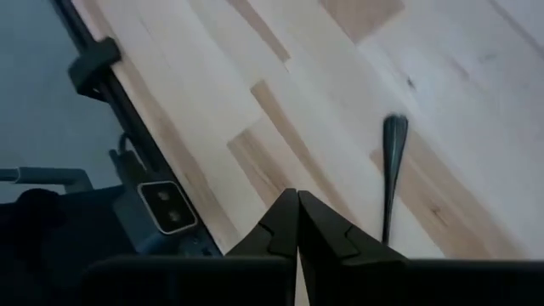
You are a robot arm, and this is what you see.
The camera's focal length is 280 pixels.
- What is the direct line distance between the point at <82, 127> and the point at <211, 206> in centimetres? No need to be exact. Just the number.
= 17
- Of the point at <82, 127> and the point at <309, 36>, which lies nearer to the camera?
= point at <309, 36>
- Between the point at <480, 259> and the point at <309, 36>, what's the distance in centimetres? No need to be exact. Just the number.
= 21
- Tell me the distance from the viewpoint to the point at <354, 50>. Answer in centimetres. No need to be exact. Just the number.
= 21
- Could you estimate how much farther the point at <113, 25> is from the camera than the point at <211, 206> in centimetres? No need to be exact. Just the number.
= 4
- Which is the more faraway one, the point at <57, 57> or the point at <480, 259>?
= point at <57, 57>
